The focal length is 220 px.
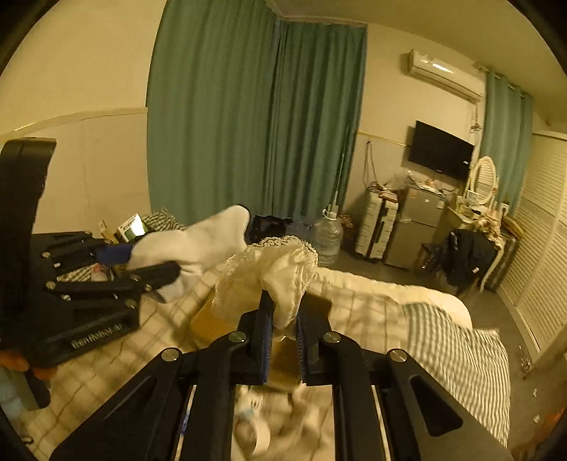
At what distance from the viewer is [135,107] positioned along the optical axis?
0.611m

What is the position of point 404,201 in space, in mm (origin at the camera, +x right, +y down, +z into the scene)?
(1038, -311, 1661)

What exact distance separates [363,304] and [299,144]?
1985mm

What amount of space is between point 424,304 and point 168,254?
0.557 metres

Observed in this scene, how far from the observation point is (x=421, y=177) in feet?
5.927

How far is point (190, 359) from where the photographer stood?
2.60 inches

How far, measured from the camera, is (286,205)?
245.6 cm

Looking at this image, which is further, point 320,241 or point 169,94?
point 320,241

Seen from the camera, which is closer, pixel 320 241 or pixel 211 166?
pixel 211 166

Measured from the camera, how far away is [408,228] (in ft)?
5.593

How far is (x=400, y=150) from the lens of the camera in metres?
1.791

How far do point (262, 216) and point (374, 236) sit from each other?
1.227m

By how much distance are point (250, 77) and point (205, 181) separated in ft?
3.185

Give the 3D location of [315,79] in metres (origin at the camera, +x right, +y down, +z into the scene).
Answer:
(0.320, -1.593, 1.759)

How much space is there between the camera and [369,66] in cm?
154.3

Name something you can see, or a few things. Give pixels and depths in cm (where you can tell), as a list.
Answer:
- cream lace-edged cloth (279,269)
- sock (212,241): 19.1 cm

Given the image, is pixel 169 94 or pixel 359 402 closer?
pixel 359 402

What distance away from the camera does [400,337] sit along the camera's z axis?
0.367 metres
